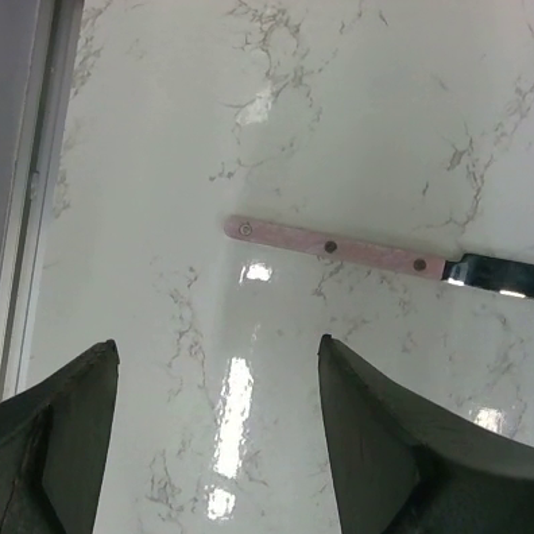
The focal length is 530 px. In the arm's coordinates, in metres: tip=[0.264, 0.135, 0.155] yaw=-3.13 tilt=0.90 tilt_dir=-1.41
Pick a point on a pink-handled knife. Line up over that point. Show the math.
Pink-handled knife: pixel (341, 248)
Where the gripper would land: (266, 324)
Error right in the picture ≈ 0.040 m
Error up in the picture ≈ 0.041 m
Picture right, in the arm's axes = (cos(yaw), sin(yaw)) = (cos(-3.13), sin(-3.13)) = (-1.000, -0.012)
Picture up, in the arm's axes = (-sin(yaw), cos(yaw)) = (0.012, -1.000)
Move = error right * picture right + error up * picture up = 0.040 * (-1.000, -0.012) + 0.041 * (0.012, -1.000) = (-0.040, -0.041) m
New position = tip + move = (0.264, 0.135) + (-0.040, -0.041) = (0.224, 0.094) m
Distance to move = sqrt((-0.040)^2 + (-0.041)^2) = 0.057 m
Lined up before the move (within 0.02 m)? 0.057 >= 0.02, so no
